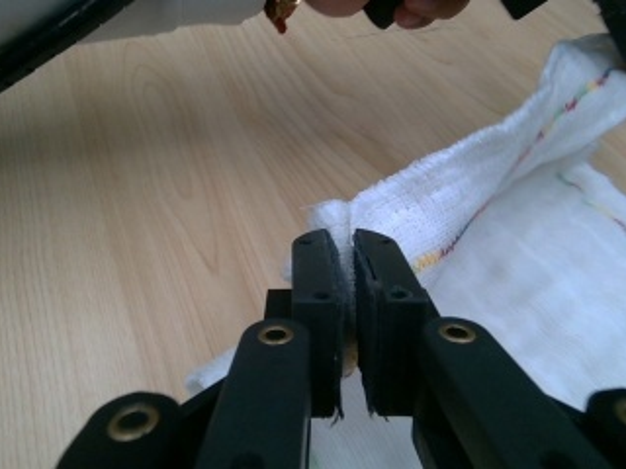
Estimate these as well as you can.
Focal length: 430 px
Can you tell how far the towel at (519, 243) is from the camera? around 23.8 cm
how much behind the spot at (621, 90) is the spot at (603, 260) around 3.5 cm
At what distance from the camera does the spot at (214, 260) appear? around 20.8 cm
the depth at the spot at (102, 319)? around 18.4 cm
